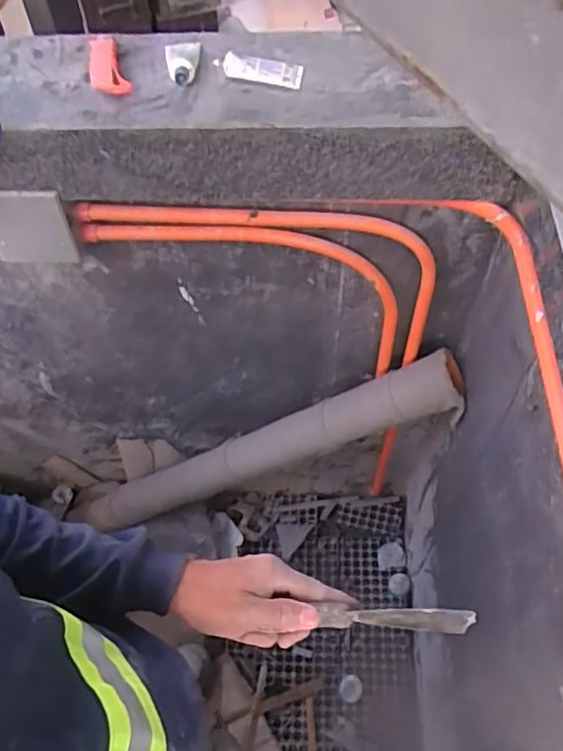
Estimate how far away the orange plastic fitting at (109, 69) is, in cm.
72.1
